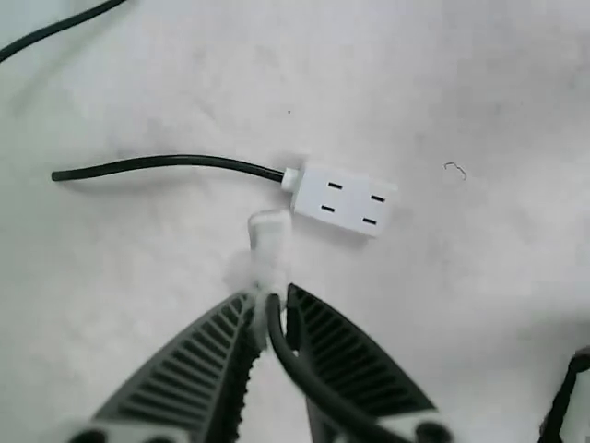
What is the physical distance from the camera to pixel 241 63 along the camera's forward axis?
0.664ft

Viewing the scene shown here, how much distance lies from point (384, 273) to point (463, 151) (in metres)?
0.078

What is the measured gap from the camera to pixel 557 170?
8.38 inches

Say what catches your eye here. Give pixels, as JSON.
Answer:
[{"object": "white plug", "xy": [269, 237]}, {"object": "black held cord", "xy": [285, 355]}]

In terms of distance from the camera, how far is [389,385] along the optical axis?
0.299 ft

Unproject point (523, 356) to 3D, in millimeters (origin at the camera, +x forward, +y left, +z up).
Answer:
(260, -146, -87)

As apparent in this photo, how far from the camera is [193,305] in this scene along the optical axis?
0.249 metres

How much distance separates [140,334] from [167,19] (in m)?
0.178

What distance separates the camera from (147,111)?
21.1 centimetres

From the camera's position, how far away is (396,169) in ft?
0.709

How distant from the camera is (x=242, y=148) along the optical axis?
216 millimetres

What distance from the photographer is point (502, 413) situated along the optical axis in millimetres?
278

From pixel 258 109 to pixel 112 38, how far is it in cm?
7.6

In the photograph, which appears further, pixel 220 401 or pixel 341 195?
pixel 341 195

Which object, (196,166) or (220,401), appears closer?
(220,401)

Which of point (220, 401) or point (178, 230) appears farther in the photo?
point (178, 230)

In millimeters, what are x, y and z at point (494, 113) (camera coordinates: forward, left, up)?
(204, -101, 50)
